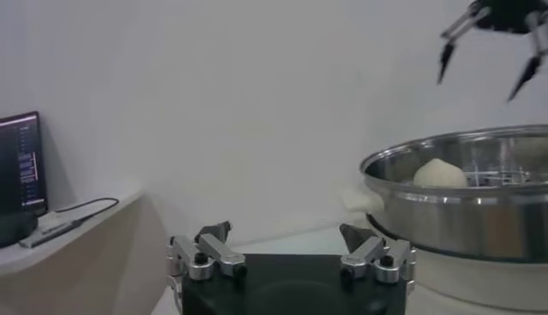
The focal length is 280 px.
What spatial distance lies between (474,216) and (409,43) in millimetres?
508

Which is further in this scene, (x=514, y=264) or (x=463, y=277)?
(x=463, y=277)

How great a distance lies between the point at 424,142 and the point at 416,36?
30.0 cm

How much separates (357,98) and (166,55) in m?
0.473

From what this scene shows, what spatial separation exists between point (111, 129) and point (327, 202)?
582mm

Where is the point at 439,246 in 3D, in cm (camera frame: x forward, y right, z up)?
(29.2, 17.2, -9.2)

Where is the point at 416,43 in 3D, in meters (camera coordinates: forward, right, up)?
(0.639, 0.323, 0.263)

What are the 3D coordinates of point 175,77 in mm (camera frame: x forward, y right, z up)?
(689, -244, 199)

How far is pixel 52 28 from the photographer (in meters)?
0.689

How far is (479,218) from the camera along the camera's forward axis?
261mm

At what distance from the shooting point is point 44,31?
691 mm

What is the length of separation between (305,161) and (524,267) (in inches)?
18.97

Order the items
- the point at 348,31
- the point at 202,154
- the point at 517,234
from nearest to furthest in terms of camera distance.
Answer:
the point at 517,234 → the point at 348,31 → the point at 202,154

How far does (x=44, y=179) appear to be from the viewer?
2.337ft

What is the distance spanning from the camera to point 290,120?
688mm

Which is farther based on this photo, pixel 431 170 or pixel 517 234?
pixel 431 170

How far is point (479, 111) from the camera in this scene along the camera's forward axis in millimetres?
656

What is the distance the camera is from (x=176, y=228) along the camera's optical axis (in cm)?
75.0

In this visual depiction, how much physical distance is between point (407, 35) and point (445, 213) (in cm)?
50.9

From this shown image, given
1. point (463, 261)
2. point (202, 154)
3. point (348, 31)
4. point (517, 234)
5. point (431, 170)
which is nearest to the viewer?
point (517, 234)

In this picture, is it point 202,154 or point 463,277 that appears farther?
point 202,154

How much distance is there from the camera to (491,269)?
0.269 m

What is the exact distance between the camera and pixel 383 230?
0.364 m
